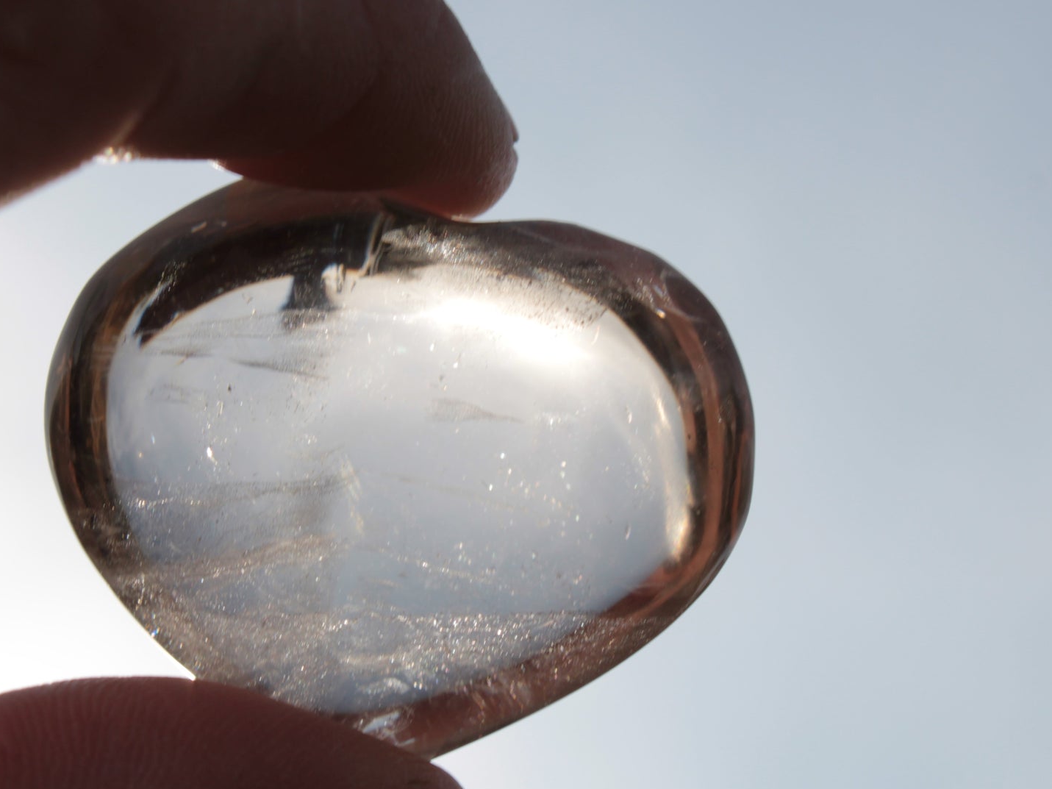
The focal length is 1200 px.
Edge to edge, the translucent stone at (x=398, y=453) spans 45mm.
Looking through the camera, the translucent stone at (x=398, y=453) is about 74mm away.
